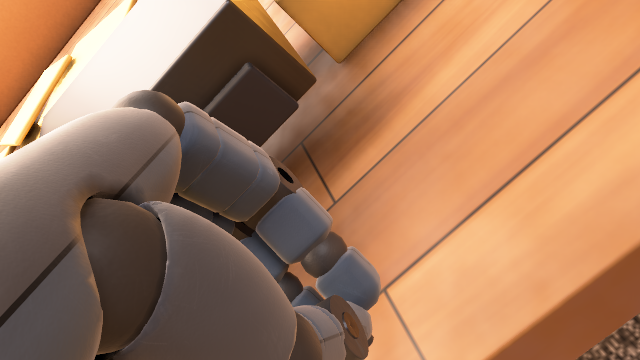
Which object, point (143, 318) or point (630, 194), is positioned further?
point (630, 194)

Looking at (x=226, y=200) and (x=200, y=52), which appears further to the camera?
(x=200, y=52)

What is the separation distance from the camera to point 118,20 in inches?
28.61

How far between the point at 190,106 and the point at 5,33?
1.042 metres

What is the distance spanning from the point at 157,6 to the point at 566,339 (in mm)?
259

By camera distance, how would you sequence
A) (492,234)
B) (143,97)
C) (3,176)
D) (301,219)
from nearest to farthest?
(3,176) < (143,97) < (301,219) < (492,234)

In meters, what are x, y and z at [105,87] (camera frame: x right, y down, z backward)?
(-0.118, -0.051, -0.268)

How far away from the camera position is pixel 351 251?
14.3 centimetres

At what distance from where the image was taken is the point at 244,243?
14.2cm

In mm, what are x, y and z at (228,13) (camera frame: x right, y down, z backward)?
(-39, -71, -210)

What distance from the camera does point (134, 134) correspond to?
0.091 meters

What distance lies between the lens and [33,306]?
0.175 feet

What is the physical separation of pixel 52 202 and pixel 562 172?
172 millimetres

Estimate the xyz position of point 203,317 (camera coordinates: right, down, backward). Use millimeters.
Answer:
(-17, 21, -73)

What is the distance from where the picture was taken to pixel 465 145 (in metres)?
0.217

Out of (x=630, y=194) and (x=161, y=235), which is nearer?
(x=161, y=235)

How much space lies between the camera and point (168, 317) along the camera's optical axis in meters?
0.070

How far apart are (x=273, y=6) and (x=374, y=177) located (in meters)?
0.239

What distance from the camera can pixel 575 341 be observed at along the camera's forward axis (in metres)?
0.183

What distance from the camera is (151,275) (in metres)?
0.070

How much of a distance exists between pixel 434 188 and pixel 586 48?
8.4 centimetres

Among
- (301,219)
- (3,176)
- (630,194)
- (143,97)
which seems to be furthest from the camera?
(630,194)

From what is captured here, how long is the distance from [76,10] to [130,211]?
105.6cm
